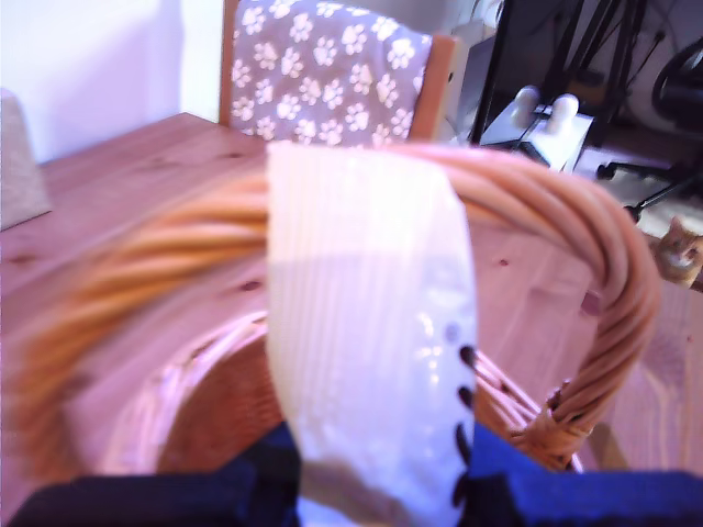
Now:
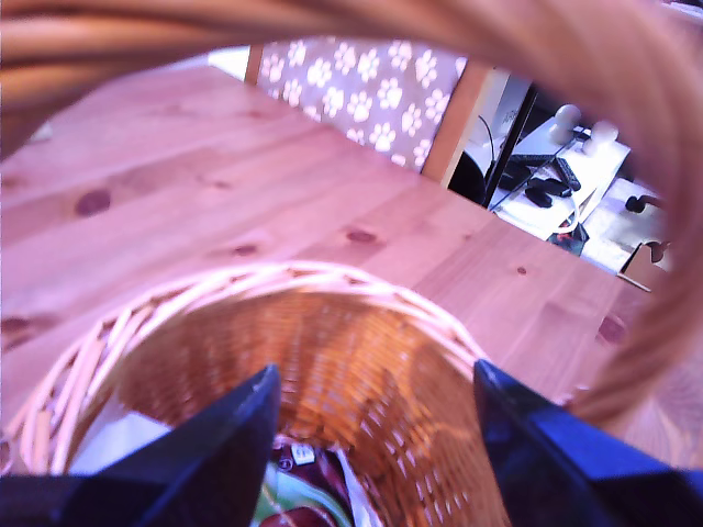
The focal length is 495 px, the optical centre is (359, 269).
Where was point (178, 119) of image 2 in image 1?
[164, 171]
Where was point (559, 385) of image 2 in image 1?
[552, 363]
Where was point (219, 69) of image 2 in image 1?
[193, 116]
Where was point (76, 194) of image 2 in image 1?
[86, 260]
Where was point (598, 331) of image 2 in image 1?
[580, 306]
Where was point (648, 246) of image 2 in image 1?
[625, 209]
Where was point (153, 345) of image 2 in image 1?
[202, 389]
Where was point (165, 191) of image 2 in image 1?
hidden
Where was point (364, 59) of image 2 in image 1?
[328, 89]
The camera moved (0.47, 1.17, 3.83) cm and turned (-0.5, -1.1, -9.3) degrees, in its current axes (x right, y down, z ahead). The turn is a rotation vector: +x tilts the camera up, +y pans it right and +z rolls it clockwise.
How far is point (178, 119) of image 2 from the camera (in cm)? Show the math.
Same point in image 1: (164, 171)
Lens distortion: small
Corrected for the turn = (164, 171) rotated by (0.5, 1.1, 9.3) degrees = (193, 138)
Parallax in y = 138 - 119 = 19 px
Pixels from centre = 138 - 269 = -131 px
Depth = (focal length * move down - pixels from centre * move ahead) / parallax = (495 * 1.17 - (-131) * 3.83) / 19 = (579.15 - (-501.73)) / 19 = 1080.88 / 19 = 56.9 cm
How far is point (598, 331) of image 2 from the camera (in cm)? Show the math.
Same point in image 1: (580, 306)
Lens distortion: small
Corrected for the turn = (580, 306) rotated by (0.5, 1.1, 9.3) degrees = (583, 338)
Parallax in x = 583 - 598 = -15 px
Pixels from centre = 583 - 359 = 224 px
Depth = (focal length * move right - pixels from centre * move ahead) / parallax = (495 * 0.47 - 224 * 3.83) / (-15) = (232.65 - 857.92) / (-15) = -625.27 / (-15) = 41.7 cm
